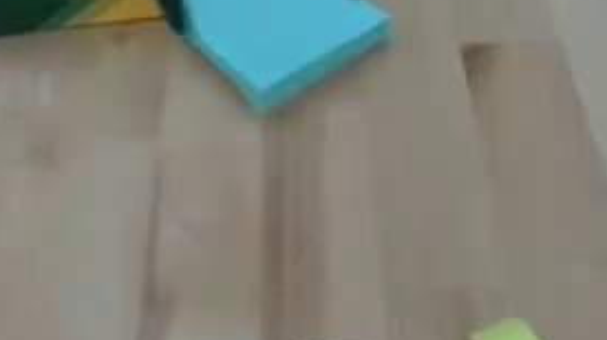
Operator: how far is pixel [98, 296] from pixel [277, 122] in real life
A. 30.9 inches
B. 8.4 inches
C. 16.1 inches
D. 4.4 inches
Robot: D.
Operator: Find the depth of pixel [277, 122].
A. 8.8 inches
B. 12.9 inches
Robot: B.
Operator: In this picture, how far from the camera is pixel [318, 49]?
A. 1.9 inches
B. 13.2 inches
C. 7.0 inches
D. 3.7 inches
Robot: B.
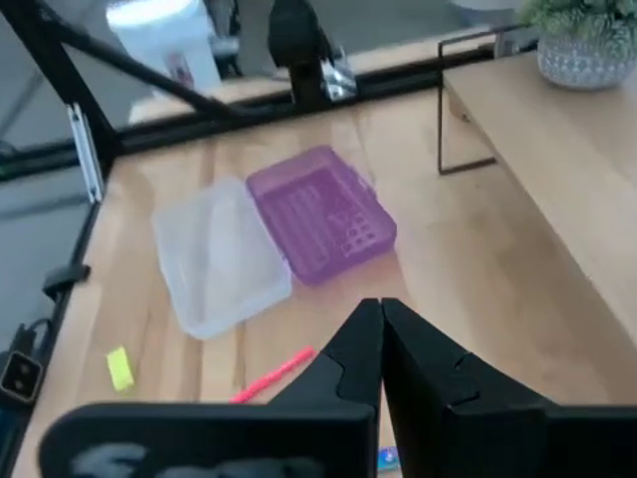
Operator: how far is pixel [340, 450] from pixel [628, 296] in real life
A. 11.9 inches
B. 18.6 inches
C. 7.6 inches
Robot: A.
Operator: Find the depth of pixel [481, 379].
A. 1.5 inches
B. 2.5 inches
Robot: B.
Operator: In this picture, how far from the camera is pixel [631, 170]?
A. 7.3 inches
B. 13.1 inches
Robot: B.
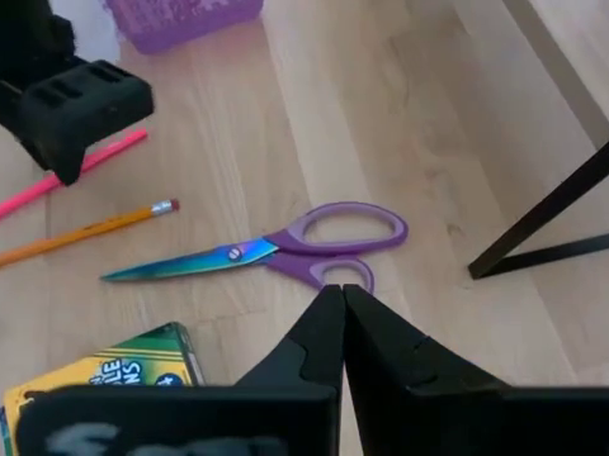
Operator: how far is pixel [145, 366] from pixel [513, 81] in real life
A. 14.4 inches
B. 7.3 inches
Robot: A.
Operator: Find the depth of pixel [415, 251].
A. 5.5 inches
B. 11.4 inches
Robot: B.
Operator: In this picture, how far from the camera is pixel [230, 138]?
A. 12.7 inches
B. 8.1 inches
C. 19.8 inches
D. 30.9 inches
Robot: A.
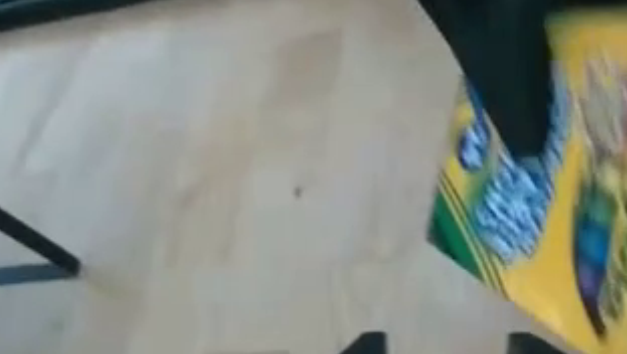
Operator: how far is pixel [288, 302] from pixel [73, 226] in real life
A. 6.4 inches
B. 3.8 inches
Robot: A.
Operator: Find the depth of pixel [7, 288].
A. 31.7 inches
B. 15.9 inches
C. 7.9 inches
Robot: B.
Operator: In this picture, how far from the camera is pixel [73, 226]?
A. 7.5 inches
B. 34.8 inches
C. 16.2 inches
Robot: C.
